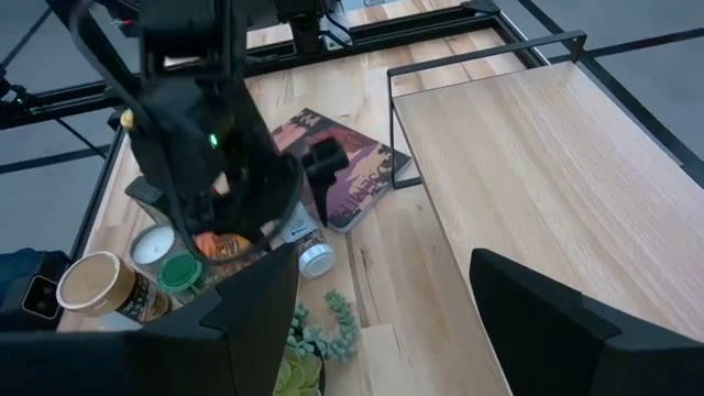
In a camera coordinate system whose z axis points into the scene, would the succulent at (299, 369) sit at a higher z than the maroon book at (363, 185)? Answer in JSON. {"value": "no"}
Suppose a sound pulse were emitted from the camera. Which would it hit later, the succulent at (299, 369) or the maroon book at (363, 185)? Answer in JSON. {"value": "the maroon book"}
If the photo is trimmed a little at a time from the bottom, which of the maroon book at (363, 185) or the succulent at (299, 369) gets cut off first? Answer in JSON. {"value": "the succulent"}
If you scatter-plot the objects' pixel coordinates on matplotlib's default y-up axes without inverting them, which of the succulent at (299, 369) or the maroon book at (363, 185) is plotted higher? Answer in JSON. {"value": "the succulent"}
